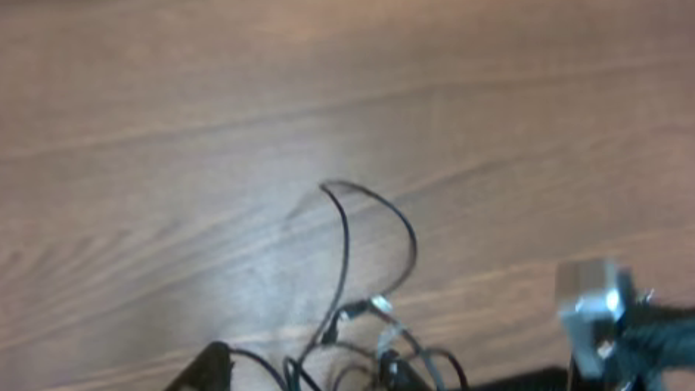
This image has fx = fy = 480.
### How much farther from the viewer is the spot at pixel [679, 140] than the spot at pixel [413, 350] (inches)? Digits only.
6.4

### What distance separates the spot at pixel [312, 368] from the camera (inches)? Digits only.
17.7

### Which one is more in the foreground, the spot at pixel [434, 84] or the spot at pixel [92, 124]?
spot at pixel [92, 124]

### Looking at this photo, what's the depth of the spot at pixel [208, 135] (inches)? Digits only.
18.8

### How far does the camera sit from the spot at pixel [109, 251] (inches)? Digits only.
16.7

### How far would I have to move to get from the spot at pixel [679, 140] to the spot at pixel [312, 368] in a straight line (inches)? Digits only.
21.5

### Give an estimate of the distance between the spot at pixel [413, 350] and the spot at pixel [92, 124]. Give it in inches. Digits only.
15.2

